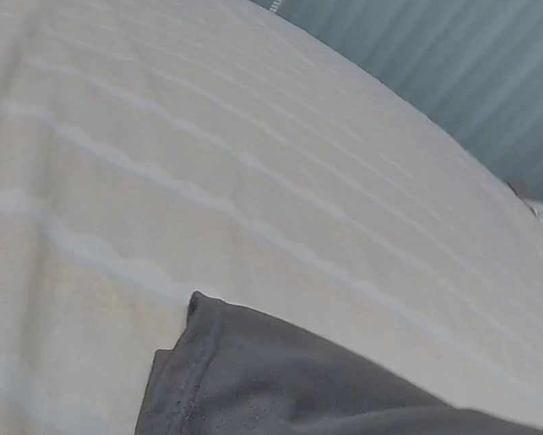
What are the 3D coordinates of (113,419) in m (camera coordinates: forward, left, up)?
(0.105, 0.058, -0.069)

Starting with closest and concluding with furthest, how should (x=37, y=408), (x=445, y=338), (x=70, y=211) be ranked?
1. (x=37, y=408)
2. (x=70, y=211)
3. (x=445, y=338)

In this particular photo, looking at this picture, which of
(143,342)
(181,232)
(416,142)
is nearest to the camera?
(143,342)

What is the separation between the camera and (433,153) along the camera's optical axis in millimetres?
781

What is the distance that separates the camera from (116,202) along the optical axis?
0.614 feet

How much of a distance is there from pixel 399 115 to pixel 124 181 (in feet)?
2.665

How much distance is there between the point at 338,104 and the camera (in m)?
0.604

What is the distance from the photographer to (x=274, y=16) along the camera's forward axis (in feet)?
3.590

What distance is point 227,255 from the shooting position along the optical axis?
0.655 ft

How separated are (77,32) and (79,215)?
278mm

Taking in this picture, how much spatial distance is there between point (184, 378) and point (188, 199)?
125 millimetres

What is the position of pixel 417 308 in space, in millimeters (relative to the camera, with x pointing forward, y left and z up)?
(269, -120, -69)

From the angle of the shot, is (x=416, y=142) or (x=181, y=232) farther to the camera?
(x=416, y=142)

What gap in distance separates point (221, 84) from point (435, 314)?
0.317m

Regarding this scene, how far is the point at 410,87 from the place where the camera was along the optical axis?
1.490 meters

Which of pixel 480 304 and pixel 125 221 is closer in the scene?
pixel 125 221

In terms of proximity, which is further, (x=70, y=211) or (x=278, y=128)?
(x=278, y=128)

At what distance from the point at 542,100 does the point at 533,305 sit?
1388mm

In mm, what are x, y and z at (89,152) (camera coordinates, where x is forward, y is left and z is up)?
(205, 108, 44)

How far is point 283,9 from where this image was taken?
140.0 centimetres

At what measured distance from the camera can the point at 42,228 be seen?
15.0 cm

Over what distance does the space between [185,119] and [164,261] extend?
158mm

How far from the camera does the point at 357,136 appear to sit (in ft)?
1.690
